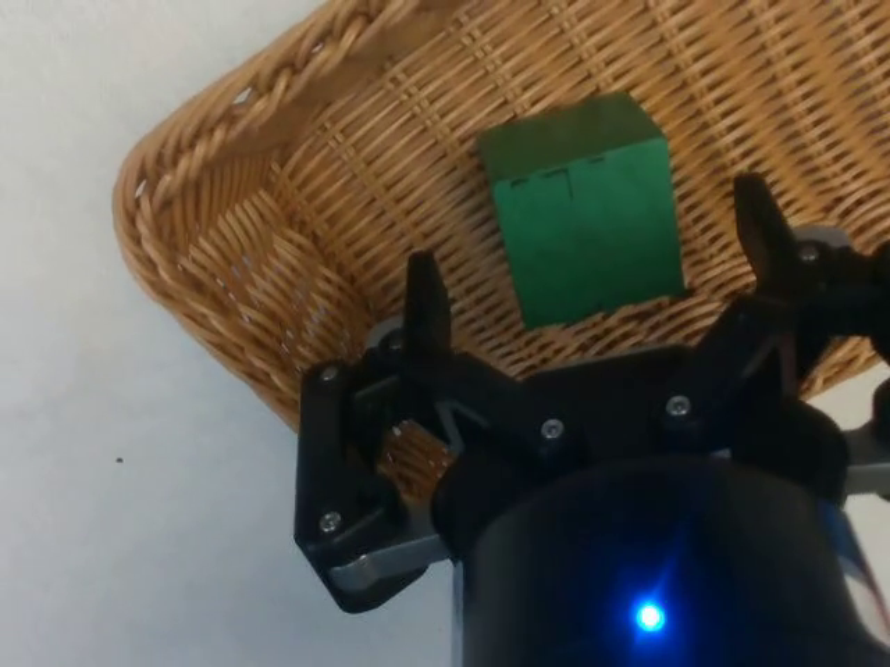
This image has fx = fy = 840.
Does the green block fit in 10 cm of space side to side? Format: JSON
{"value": true}

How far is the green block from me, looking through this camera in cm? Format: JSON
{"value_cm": 23.2}

